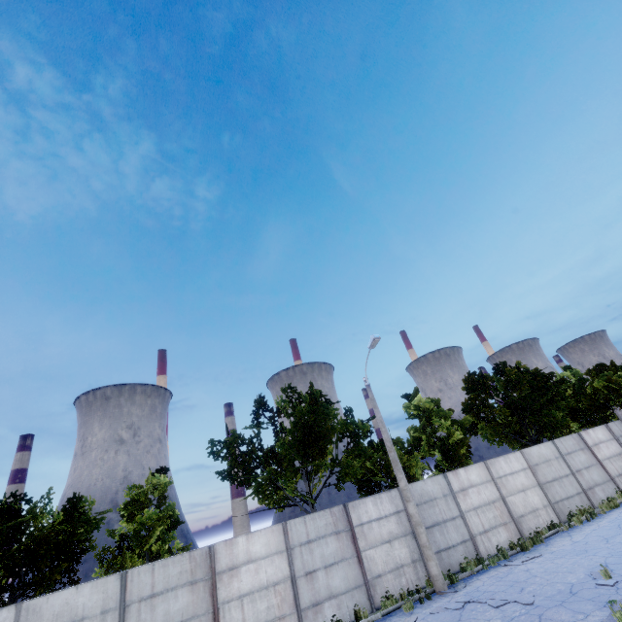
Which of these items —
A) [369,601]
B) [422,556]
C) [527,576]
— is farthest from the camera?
[422,556]

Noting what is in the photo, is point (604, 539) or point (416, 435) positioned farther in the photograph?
point (416, 435)

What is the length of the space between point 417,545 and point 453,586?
6.18 ft

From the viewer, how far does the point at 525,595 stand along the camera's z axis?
32.1ft

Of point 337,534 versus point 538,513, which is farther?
point 538,513

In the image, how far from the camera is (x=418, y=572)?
1334 cm

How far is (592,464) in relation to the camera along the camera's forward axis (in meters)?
19.3

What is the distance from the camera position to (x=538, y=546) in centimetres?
1409

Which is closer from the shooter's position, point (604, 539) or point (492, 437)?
point (604, 539)

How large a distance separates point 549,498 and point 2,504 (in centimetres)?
2723

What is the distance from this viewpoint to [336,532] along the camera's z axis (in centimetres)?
1339

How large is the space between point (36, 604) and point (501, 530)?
62.4 feet

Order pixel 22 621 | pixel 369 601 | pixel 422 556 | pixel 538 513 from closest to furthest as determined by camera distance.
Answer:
pixel 22 621 → pixel 369 601 → pixel 422 556 → pixel 538 513

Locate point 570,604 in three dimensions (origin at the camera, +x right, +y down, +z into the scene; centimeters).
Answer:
(714, 808, 855)

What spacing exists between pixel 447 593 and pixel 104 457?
8603 cm

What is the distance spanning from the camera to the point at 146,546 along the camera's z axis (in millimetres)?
14891

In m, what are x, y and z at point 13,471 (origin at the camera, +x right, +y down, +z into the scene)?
(-73.45, 39.66, 76.69)

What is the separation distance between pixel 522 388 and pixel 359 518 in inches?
681

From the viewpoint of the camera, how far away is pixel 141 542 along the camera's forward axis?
602 inches

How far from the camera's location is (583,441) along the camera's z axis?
20266 mm

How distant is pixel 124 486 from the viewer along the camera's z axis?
7100cm

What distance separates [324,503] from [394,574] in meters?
73.8

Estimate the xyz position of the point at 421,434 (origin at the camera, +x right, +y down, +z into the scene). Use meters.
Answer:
(6.98, 7.84, 19.67)
